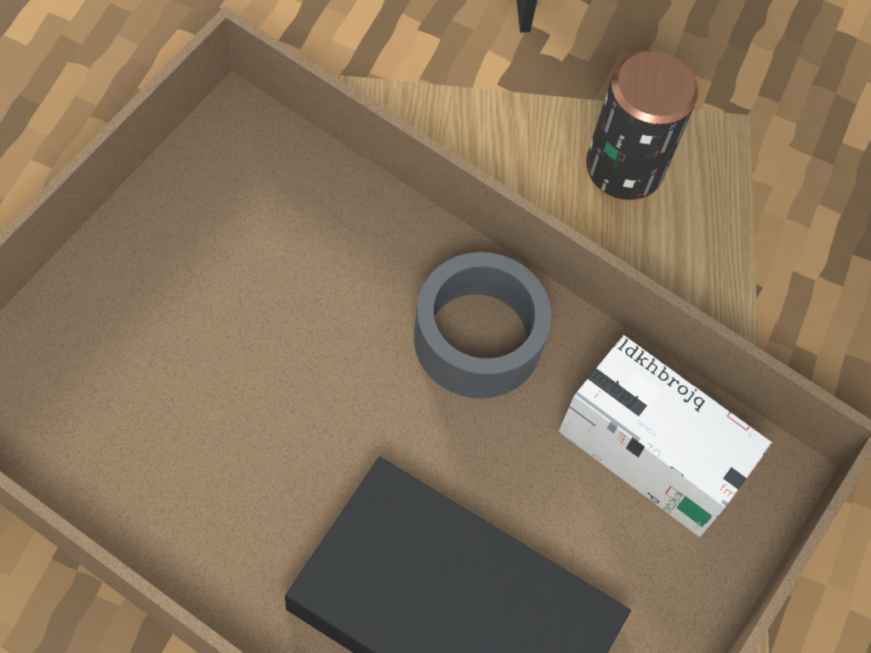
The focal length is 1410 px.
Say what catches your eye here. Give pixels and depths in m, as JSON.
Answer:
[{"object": "can", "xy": [640, 124], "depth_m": 1.054}, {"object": "box", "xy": [441, 581], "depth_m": 0.964}]

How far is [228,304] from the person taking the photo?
108.7 cm

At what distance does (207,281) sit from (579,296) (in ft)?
0.96

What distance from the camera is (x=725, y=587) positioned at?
102.2 cm

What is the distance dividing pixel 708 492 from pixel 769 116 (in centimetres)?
38.4

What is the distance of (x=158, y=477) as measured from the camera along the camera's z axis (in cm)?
102.5

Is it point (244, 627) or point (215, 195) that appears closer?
point (244, 627)

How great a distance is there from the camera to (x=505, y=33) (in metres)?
1.22

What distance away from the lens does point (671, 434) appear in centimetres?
98.9

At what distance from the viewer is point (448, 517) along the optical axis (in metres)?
0.98

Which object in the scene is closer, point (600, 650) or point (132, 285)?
point (600, 650)

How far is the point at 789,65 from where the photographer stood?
1.23 m

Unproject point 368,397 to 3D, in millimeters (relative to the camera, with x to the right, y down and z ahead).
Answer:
(-50, 54, 1063)

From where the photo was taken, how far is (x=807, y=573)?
1034 millimetres

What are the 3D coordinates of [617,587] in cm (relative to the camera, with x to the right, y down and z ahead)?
(13.1, 18.8, 101.6)

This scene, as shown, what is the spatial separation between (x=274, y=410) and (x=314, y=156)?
22.3cm

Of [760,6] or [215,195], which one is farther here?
[760,6]

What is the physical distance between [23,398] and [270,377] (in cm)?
18.2
